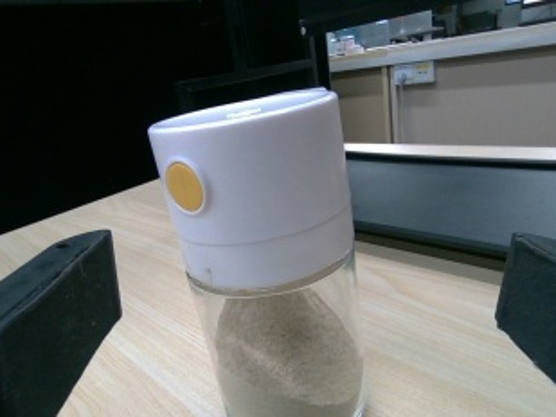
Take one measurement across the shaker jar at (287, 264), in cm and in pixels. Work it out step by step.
Real span ≈ 5.5 cm
Edge pixels: (187, 278), (353, 256)
Span in the image = sqrt((353 - 187)^2 + (278 - 256)^2) = 167 px
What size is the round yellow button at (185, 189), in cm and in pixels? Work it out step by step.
Real span ≈ 1.4 cm
Edge pixels: (173, 163), (195, 208)
Span in the image = sqrt((195 - 173)^2 + (208 - 163)^2) = 50 px
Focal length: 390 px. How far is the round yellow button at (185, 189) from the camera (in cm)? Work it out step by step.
Depth = focal length * real span / span in the image = 390 * 1.4 / 50 = 10.9 cm
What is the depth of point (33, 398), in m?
0.06
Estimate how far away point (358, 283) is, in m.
0.25
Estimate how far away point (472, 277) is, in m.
0.24
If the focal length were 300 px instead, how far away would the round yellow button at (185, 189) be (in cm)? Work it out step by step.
Depth = focal length * real span / span in the image = 300 * 1.4 / 50 = 8.4 cm
